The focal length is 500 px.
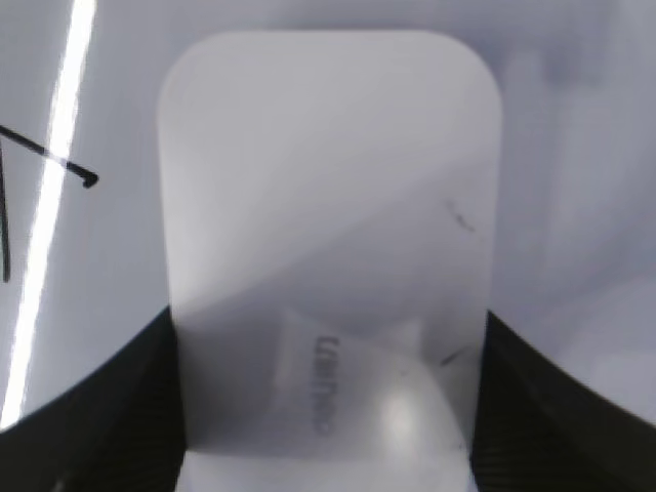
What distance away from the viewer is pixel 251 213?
0.09m

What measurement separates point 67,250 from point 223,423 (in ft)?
0.21

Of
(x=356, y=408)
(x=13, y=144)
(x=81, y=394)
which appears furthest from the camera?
(x=13, y=144)

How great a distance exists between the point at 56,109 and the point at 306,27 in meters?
0.06

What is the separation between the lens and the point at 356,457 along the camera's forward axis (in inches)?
4.04

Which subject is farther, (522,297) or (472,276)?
(522,297)

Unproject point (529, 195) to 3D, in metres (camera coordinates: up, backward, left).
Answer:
(0.007, -0.108, -0.042)

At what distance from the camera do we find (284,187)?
8.9 centimetres

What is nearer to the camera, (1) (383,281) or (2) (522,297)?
(1) (383,281)

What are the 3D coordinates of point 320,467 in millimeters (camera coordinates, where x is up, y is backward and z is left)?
(-49, -104, 2)

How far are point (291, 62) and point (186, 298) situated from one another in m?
0.05

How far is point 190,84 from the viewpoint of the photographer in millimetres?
85

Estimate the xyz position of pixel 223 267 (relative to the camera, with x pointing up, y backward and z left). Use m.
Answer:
(-0.007, -0.093, 0.020)

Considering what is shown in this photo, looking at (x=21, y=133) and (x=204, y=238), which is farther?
(x=21, y=133)

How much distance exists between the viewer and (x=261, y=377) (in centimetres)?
9.9

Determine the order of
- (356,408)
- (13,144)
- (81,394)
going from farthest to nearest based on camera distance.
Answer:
(13,144)
(356,408)
(81,394)

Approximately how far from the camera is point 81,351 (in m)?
0.14

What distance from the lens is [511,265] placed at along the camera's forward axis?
11.4 cm

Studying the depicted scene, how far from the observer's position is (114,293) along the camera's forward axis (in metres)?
0.13

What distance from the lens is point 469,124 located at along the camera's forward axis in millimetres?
85

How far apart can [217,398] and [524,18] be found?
0.09m

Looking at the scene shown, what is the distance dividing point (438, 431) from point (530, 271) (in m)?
0.04

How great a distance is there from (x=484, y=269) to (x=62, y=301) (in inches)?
4.33
